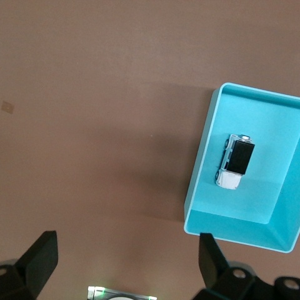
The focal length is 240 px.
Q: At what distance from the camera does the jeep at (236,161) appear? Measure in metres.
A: 0.531 m
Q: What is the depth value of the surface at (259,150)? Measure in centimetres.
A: 57.6 cm
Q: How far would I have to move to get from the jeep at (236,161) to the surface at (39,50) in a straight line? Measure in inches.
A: 19.9 in
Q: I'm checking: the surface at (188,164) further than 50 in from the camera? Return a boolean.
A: False
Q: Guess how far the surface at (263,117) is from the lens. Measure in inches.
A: 21.9 in
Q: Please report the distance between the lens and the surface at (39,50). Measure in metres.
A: 0.541 m
